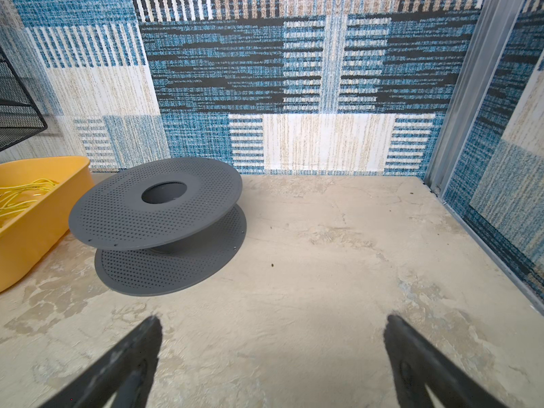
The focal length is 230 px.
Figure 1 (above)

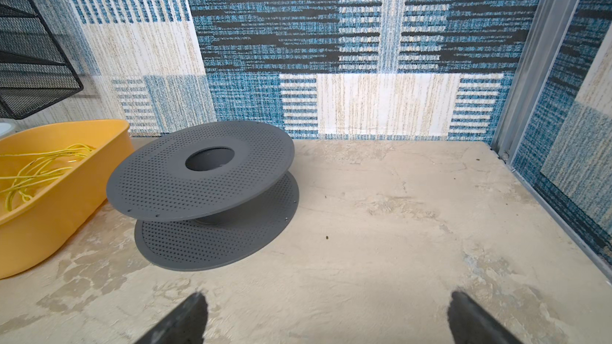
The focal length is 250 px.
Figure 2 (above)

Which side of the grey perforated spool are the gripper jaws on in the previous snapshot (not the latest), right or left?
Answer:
right
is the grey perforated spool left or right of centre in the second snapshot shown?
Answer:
left
